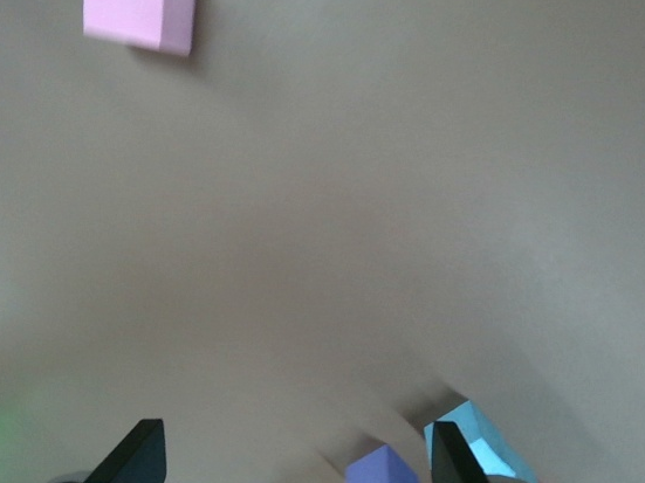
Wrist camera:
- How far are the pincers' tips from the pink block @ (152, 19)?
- about 31.9 cm
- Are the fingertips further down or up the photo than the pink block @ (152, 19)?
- down
